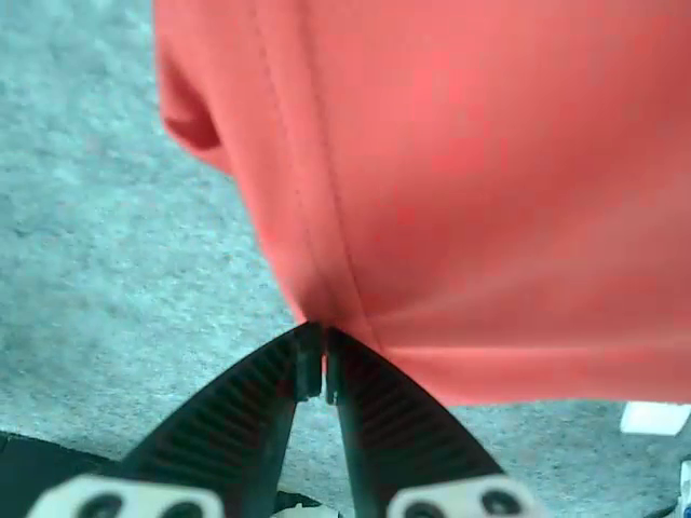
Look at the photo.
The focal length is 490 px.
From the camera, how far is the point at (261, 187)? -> Depth: 11.4 cm.
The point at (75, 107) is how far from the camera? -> Depth: 11.3 cm.
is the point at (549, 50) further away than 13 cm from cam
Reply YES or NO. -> NO
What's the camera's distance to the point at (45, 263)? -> About 15.2 cm.
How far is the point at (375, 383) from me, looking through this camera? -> It's roughly 10.6 cm from the lens.
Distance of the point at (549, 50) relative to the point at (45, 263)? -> Roughly 15.1 cm.
